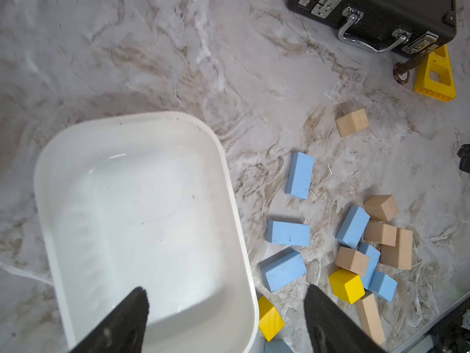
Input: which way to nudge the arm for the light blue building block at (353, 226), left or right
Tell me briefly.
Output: For the light blue building block at (353, 226), it's right.
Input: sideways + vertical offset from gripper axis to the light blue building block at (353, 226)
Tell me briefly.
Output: The gripper should go 8in to the right and 4in down.
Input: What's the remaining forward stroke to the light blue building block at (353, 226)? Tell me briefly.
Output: The light blue building block at (353, 226) is 7in ahead.
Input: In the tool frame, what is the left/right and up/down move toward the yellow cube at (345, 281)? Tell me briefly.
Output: Shift 7in to the right and 6in down.
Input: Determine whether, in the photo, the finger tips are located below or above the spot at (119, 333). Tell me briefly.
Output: In the photo, the finger tips are above the spot at (119, 333).
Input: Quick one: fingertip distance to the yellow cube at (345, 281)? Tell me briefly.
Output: About 11in from the yellow cube at (345, 281).
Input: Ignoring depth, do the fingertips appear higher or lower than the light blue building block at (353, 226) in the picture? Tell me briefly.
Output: In the picture, the fingertips appear lower than the light blue building block at (353, 226).
